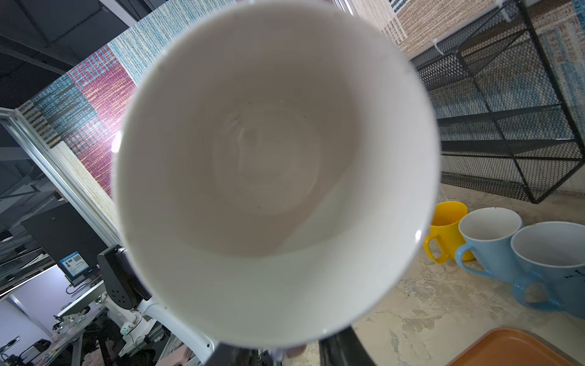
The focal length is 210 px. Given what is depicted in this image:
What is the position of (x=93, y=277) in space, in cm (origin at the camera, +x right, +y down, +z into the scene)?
(-73.8, 34.2, 77.7)

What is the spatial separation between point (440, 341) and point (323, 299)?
446 millimetres

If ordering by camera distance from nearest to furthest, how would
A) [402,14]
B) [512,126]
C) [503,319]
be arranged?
[503,319]
[512,126]
[402,14]

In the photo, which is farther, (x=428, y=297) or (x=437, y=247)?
(x=437, y=247)

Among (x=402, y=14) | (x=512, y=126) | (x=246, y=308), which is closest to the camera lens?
(x=246, y=308)

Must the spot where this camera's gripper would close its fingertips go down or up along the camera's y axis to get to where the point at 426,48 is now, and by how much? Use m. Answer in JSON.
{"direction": "up", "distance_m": 0.343}

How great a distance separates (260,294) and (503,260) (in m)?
0.455

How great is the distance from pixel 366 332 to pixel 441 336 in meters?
0.142

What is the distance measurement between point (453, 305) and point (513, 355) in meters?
0.098

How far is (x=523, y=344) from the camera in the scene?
292mm

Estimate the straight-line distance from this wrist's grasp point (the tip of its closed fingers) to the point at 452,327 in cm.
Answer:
43.7

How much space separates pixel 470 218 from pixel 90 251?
1.103 m

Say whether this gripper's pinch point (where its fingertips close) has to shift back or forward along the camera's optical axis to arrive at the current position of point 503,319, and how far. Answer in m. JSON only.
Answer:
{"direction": "forward", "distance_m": 0.234}

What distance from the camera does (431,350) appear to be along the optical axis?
35.1 cm

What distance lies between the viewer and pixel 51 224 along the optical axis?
0.672m

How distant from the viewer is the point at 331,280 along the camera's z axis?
0.069 metres

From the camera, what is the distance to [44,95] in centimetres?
61.3

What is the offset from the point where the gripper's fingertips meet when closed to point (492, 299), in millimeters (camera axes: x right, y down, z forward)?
(356, 144, 263)

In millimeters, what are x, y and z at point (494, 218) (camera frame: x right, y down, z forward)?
(376, 66, 376)

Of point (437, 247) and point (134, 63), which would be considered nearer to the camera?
point (437, 247)

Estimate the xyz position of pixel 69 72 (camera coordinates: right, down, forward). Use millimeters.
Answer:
(-654, -301, 611)

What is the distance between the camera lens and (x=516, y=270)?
13.28 inches

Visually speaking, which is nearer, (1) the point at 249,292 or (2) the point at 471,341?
(1) the point at 249,292

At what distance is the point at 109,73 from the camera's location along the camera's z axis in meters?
0.624

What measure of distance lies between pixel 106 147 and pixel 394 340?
0.910 meters

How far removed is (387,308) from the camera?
18.10 inches

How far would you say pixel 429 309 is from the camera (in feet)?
1.335
